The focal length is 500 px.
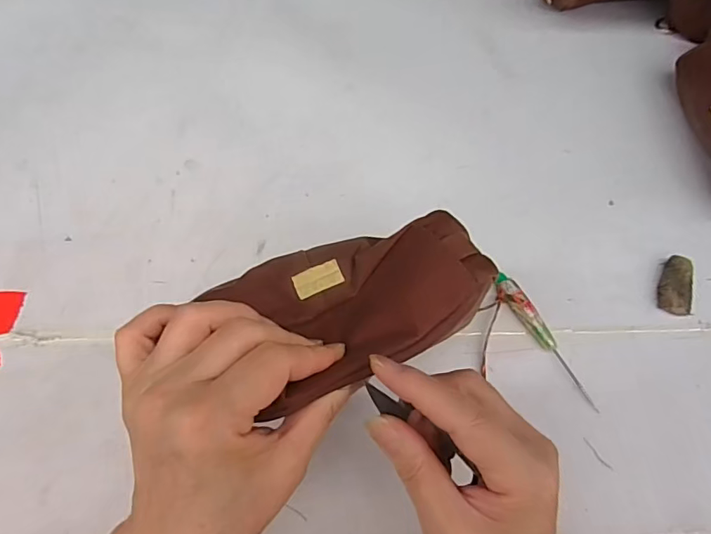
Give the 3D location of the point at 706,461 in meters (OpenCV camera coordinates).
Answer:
(0.235, 0.131, 0.333)

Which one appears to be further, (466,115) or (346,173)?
(466,115)

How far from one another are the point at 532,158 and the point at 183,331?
0.37 meters

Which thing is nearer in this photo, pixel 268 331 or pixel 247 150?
pixel 268 331

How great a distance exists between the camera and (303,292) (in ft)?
0.91

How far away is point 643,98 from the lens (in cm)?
49.9

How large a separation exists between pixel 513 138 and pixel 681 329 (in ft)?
0.72

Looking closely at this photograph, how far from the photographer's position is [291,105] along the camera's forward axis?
1.583ft

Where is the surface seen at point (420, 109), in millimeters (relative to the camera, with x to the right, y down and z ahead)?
(64, -156, 493)

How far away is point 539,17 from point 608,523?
1.710 ft

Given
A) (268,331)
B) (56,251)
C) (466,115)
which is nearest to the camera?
(268,331)

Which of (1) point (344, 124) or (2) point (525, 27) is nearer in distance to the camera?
(1) point (344, 124)

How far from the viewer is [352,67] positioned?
0.52 m

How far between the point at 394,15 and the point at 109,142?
33.3 cm

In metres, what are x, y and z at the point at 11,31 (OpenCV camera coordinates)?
(-0.345, -0.237, 0.500)

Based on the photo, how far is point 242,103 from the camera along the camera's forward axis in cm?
47.5

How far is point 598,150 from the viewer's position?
0.47 meters

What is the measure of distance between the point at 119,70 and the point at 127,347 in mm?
366

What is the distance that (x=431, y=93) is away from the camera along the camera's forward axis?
50.8 cm

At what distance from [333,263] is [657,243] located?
0.31 metres

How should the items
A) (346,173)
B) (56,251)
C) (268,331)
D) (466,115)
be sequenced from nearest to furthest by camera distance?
(268,331), (56,251), (346,173), (466,115)

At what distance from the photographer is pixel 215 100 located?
0.47m

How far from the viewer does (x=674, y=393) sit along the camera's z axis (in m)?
0.36
